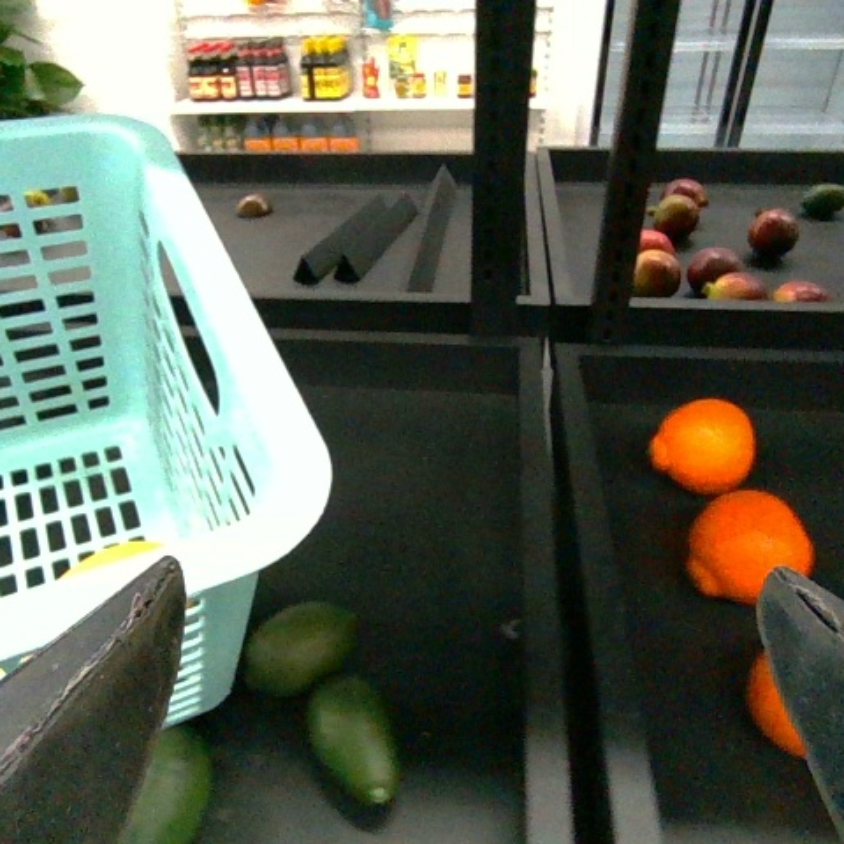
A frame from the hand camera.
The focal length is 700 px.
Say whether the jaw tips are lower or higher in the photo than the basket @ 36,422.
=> lower
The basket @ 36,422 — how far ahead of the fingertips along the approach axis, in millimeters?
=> 302 millimeters
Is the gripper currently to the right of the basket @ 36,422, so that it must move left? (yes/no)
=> yes
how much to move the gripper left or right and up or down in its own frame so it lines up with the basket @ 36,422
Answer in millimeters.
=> left 245 millimeters and down 144 millimeters
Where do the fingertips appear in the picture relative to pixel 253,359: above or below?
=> below
